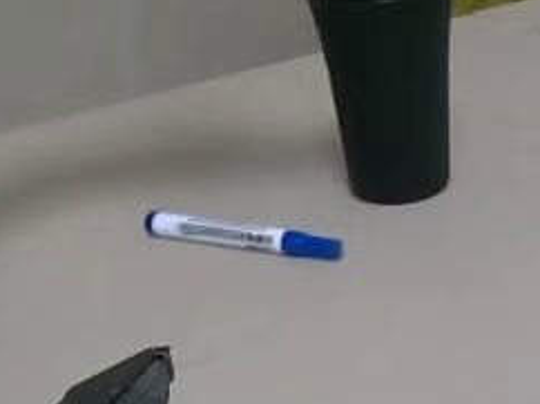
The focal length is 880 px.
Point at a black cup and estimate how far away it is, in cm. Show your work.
Location: (382, 25)
Edges: (333, 88), (447, 88)
Apparent size = 447 - 333 = 114 px
Real size: about 6.6 cm
Depth = focal length * real size / apparent size = 880 * 6.6 / 114 = 50.9 cm
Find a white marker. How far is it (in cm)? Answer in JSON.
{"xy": [170, 226], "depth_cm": 52.4}
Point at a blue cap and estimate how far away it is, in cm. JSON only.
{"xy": [300, 244], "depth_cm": 48.5}
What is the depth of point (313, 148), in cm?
63.7
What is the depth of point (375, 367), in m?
0.392
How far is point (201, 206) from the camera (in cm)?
56.8
